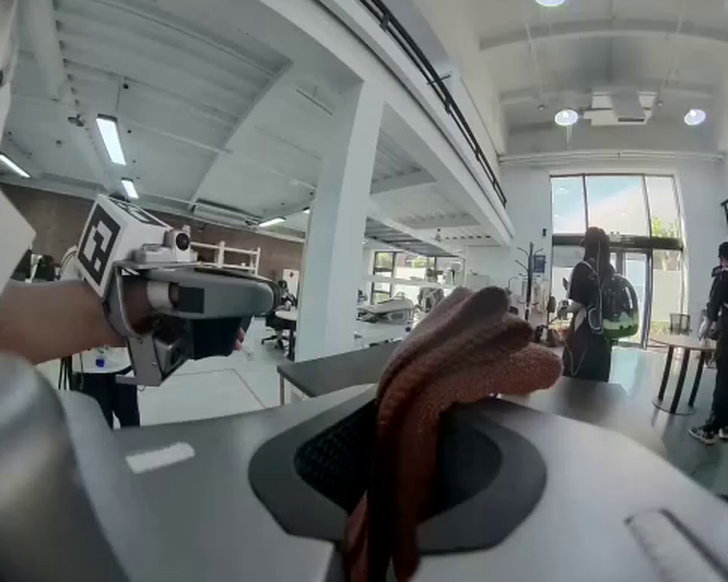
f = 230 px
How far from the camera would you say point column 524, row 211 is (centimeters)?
It's 454.2 centimeters away.

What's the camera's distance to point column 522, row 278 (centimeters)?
463.4 centimeters or so.

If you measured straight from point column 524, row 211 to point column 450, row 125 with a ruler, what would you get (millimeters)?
It's about 4180 millimeters.

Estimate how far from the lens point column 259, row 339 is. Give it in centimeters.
I'd estimate 460.3 centimeters.

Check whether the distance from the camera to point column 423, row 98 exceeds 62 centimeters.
yes

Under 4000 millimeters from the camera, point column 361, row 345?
yes

